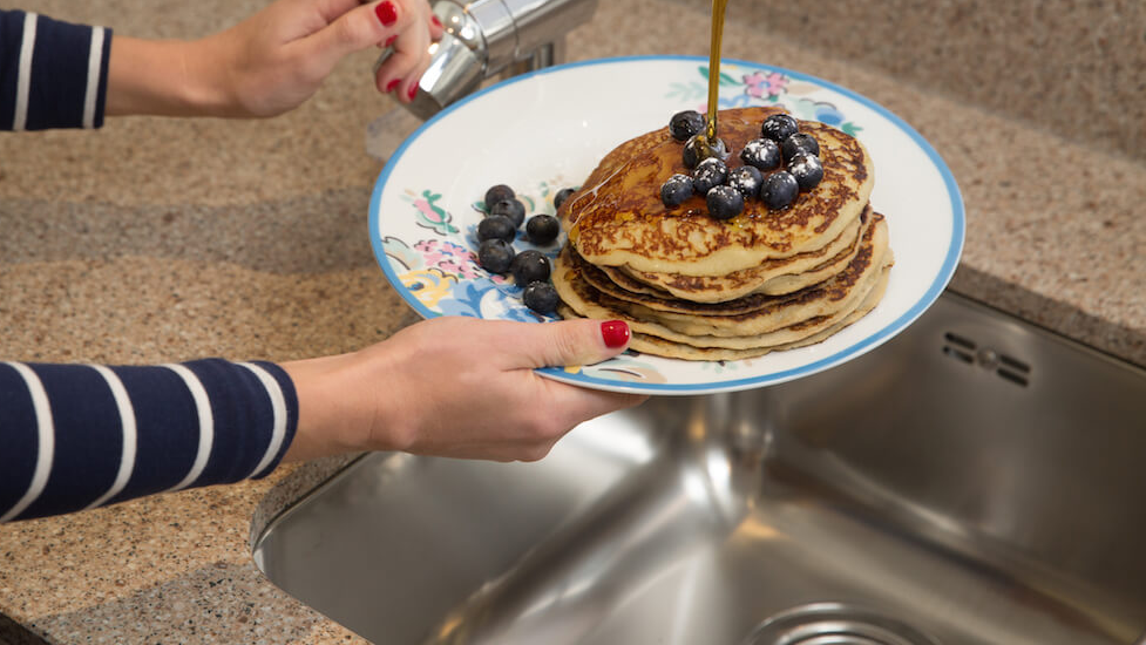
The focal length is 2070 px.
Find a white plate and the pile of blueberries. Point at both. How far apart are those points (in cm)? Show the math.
White plate: pixel (571, 144), depth ~ 106.1 cm
Pile of blueberries: pixel (746, 176), depth ~ 93.2 cm
Difference in the image plane ~ 7.2 cm
Depth difference = 106.1 - 93.2 = 12.9 cm
Distance = sqrt(difference in the image plane**2 + depth difference**2) = sqrt(7.2**2 + 12.9**2) = 14.8 cm
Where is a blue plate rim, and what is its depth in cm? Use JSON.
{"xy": [724, 384], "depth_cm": 88.6}
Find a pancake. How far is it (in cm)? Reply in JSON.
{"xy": [747, 321], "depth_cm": 91.3}
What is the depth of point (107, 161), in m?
1.21
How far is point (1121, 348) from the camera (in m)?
1.04
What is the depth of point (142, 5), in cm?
135.1
